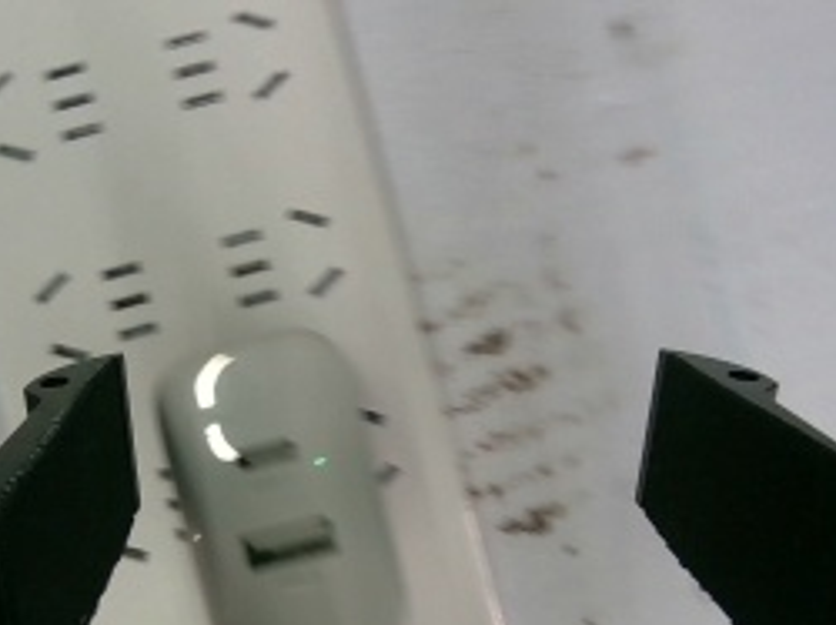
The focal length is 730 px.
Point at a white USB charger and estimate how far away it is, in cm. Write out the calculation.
Location: (292, 503)
Edge pixels: (193, 530), (383, 478)
Size in the image = √((383 - 193)² + (530 - 478)²) = 197 px
Real size ≈ 4.0 cm
Depth = focal length × real size / size in the image = 730 × 4.0 / 197 = 14.8 cm
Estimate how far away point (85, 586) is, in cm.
8.6
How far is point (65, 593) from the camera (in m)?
0.080
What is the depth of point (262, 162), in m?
0.148
